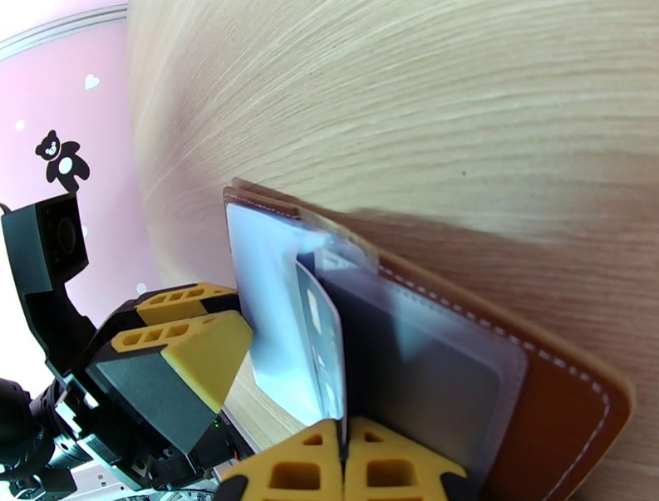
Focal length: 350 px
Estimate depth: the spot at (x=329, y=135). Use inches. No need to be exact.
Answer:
The spot at (x=329, y=135) sits about 3 in away.
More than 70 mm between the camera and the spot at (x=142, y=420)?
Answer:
Yes.
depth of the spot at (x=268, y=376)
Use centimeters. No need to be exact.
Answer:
Its depth is about 15 cm.
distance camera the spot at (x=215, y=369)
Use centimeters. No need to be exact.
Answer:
Estimated at 13 cm.
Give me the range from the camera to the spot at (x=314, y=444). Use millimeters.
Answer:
Approximately 75 mm.
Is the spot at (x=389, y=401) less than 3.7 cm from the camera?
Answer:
No.
